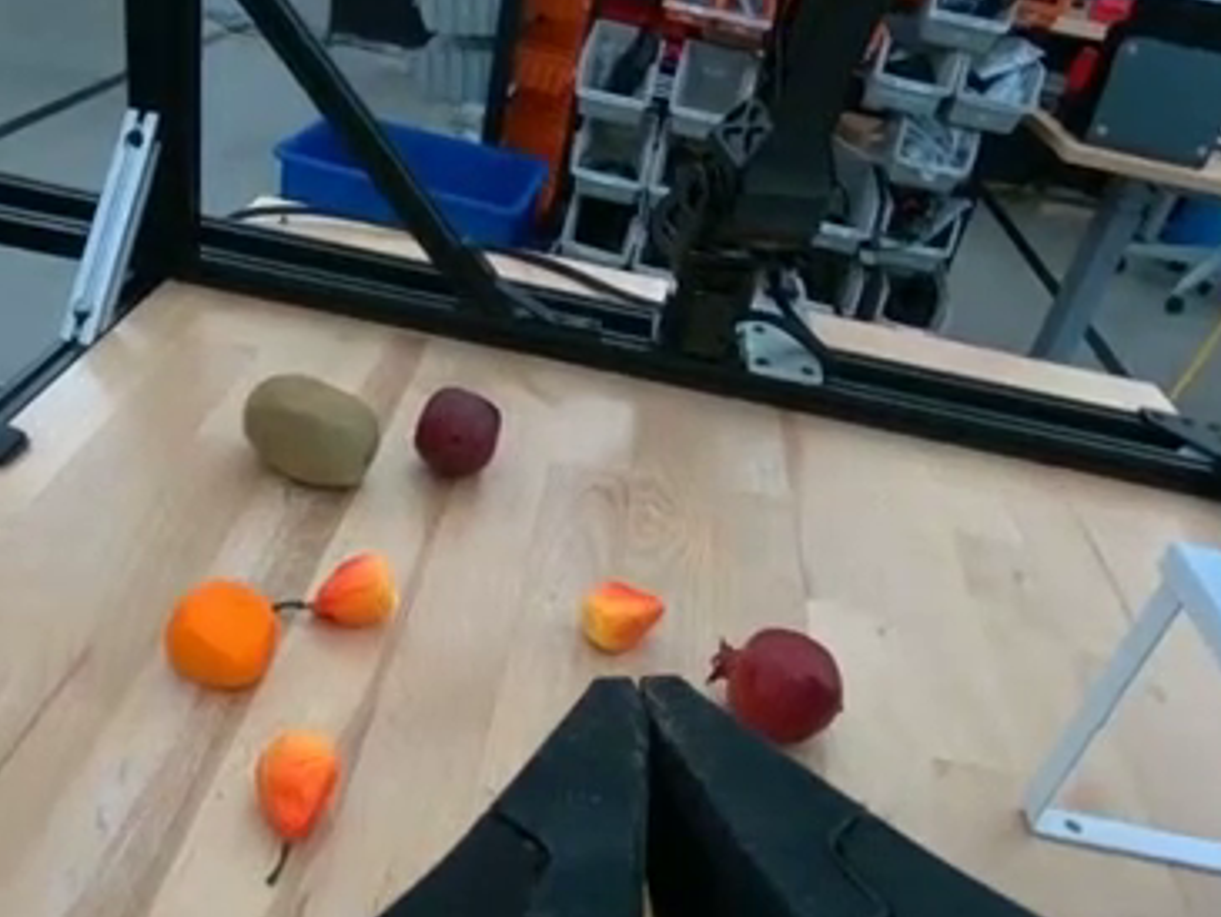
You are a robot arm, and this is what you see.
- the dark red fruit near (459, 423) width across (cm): 4
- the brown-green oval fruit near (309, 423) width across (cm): 7
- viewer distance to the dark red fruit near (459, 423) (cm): 56
